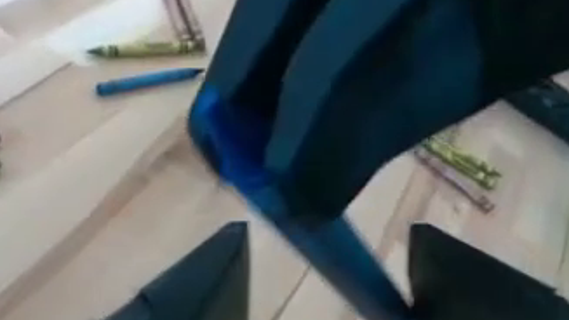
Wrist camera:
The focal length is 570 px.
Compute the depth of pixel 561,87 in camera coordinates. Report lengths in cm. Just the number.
63.7
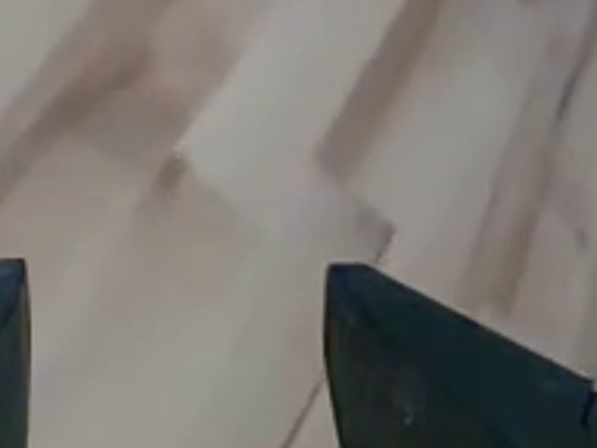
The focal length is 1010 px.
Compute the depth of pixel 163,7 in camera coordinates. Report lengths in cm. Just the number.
38.6
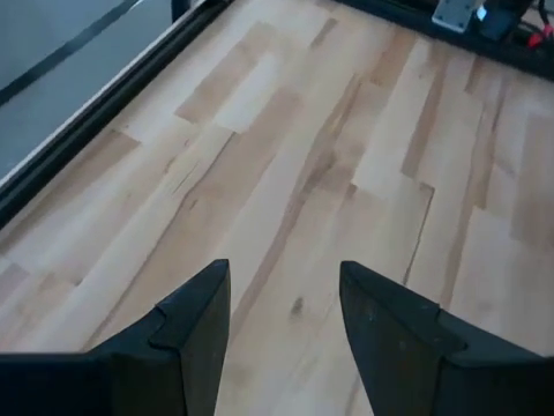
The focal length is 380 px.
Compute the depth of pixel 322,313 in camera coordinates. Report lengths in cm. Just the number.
33.8
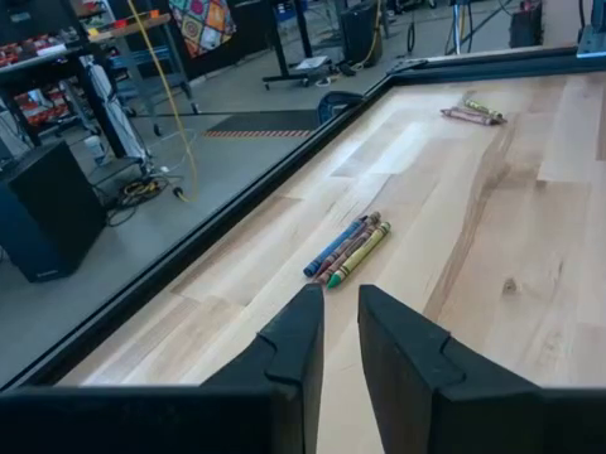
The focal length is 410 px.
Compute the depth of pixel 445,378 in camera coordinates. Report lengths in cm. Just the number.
6.0
